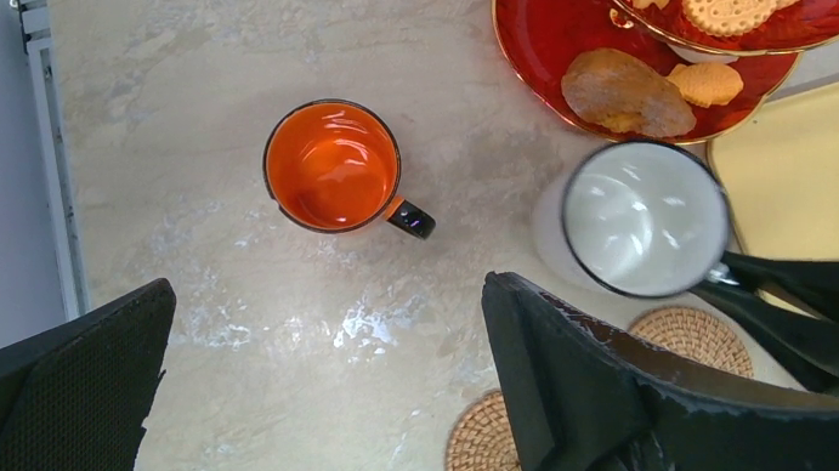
1. For horizontal centring in the photo, must the woven coaster at (682, 330) travel left or right?
left
2. In the camera's frame, what displacement brings the orange mug at (332, 164) to where the woven coaster at (682, 330) is? Give left/right, up/down and forward/back. Use cm.
26.7 right, 12.7 down, 2.8 back
